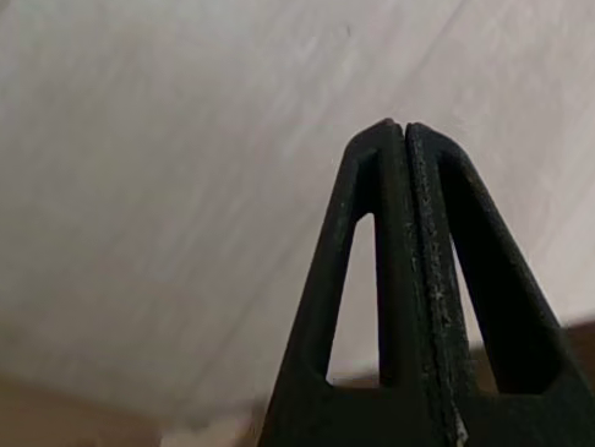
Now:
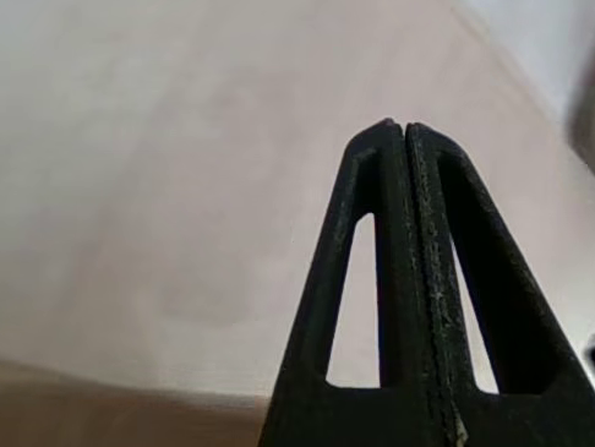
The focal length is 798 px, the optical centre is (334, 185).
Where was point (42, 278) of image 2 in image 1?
[192, 325]
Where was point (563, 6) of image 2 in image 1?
out of view
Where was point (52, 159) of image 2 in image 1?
[231, 176]
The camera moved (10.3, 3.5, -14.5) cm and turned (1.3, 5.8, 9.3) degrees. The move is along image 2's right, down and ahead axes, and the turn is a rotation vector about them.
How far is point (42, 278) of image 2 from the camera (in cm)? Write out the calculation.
Match in image 1: (192, 325)
Lens distortion: small
With the camera's turn undone = (192, 325) rotated by (-1.3, -5.8, -9.3) degrees = (133, 375)
Parallax in y = 375 - 278 = 97 px
Pixels from centre = 375 - 185 = 190 px
Depth = (focal length * move down - pixels from centre * move ahead) / parallax = (798 * 3.5 - 190 * (-14.5)) / 97 = (2793 - (-2755)) / 97 = 5548 / 97 = 57.2 cm
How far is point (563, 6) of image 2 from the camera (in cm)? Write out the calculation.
Match in image 1: out of view, so can't triangulate
Depth ~ 93.5 cm
